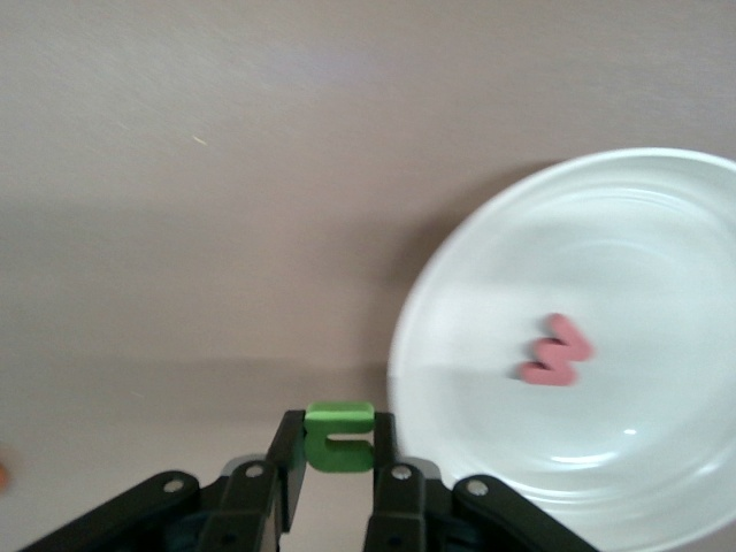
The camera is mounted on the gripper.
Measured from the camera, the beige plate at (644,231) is 20 cm away.
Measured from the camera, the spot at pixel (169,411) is 23 cm away.
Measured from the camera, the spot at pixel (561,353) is 21 cm away.
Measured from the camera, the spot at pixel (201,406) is 23 cm away.
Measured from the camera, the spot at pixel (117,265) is 21 cm away.
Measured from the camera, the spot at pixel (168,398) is 23 cm away.
